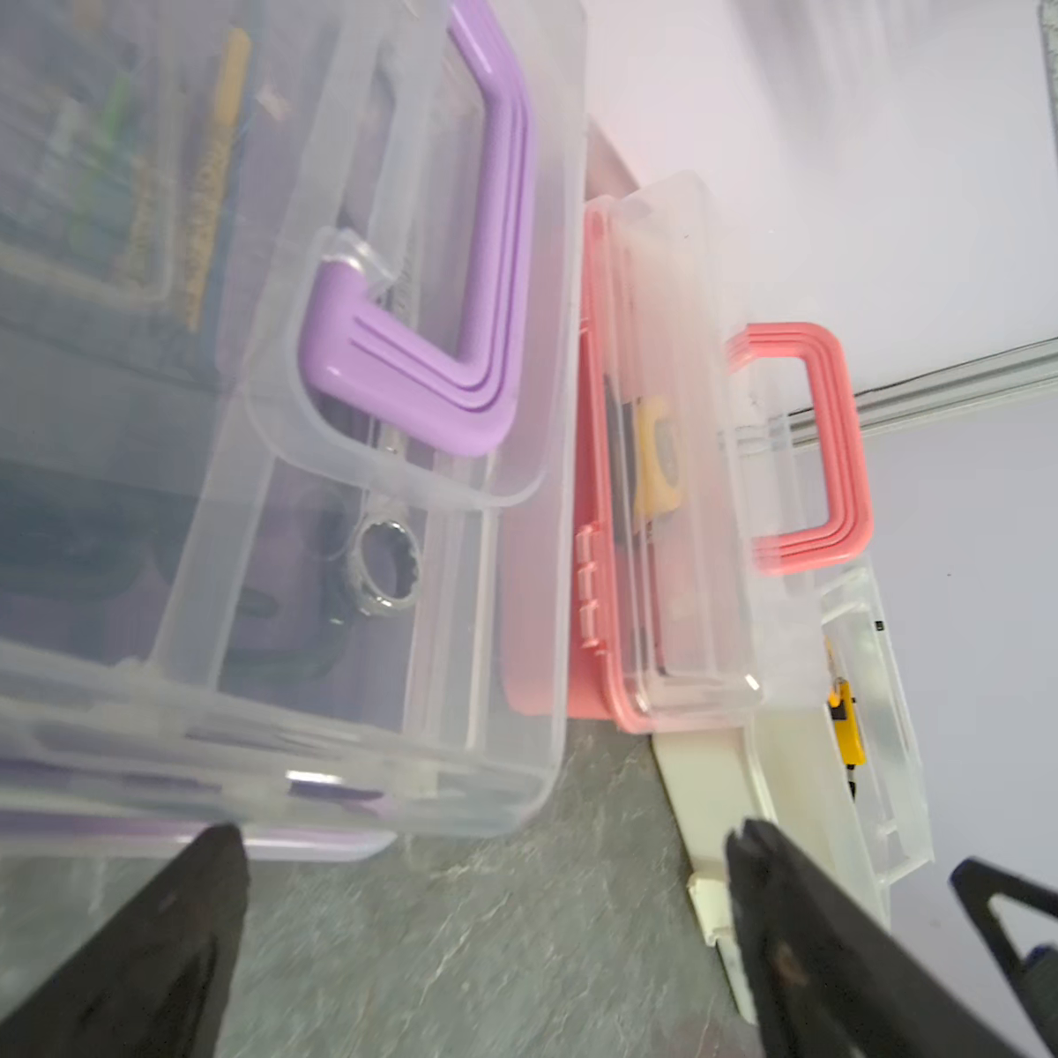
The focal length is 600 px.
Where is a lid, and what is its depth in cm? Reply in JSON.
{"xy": [694, 614], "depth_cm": 25.5}
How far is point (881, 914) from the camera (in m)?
0.473
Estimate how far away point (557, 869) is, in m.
0.316
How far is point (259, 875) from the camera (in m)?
0.193
